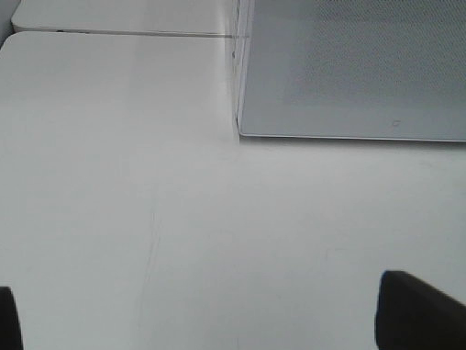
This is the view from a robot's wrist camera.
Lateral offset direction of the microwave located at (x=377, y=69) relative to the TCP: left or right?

Right.

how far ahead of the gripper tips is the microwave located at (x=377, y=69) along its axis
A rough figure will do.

Approximately 15 inches.

